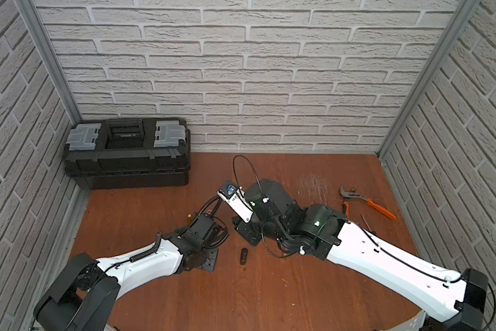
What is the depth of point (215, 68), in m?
0.994
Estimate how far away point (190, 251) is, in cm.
64.8
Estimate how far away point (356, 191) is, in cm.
110.5
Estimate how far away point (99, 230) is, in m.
1.004
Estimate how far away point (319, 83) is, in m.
1.036
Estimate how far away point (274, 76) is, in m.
1.021
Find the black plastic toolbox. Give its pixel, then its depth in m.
(94, 153), 0.979 m
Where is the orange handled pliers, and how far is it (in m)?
(345, 195), 1.089 m
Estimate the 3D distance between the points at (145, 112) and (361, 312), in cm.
95.9
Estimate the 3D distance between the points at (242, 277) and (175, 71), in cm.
69.2
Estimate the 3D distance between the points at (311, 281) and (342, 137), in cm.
60.7
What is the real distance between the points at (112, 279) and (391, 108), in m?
1.099
